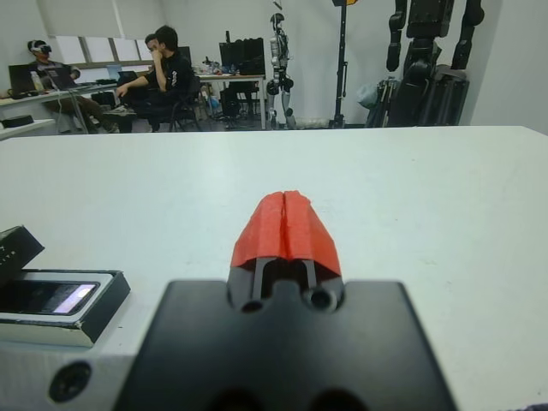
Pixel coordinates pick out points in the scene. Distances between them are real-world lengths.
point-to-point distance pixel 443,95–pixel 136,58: 427 centimetres
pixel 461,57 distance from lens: 153 centimetres
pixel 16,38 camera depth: 263 centimetres
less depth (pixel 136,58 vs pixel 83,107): pixel 83,107
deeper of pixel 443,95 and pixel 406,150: pixel 443,95
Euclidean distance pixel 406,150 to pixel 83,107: 366 centimetres
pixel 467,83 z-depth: 211 centimetres
